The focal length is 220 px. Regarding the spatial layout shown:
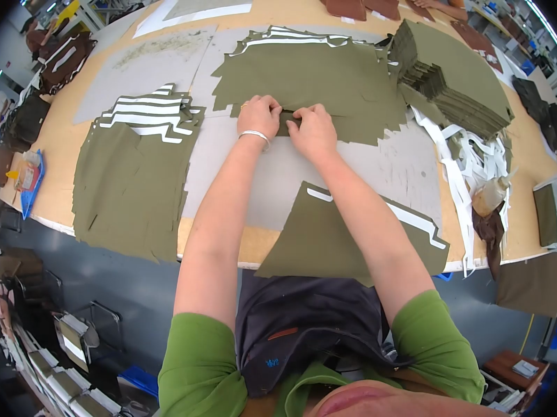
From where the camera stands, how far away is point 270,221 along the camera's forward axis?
1.262ft

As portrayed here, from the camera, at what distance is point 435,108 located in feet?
1.159

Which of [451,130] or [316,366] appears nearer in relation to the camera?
[316,366]

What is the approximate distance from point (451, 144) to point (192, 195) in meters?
0.589

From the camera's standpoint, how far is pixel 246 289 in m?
0.522

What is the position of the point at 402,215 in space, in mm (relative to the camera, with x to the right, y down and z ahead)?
(240, 14, 366)

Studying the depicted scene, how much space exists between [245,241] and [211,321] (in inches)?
7.92

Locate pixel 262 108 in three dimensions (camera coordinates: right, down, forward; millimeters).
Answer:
(-29, -178, 350)

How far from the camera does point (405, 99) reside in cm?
39.0

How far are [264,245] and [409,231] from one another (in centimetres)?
27.9

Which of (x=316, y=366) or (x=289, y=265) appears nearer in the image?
(x=316, y=366)

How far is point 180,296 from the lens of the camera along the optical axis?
0.697ft

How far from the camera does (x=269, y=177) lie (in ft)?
1.315

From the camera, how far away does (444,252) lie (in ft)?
1.141

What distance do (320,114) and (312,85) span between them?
0.137 m

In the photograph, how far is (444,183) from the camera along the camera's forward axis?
380 millimetres

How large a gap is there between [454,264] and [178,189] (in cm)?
60.8

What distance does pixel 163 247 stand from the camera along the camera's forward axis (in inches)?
15.04

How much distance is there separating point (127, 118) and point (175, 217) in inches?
11.90

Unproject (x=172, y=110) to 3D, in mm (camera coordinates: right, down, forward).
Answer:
(-246, -229, 420)
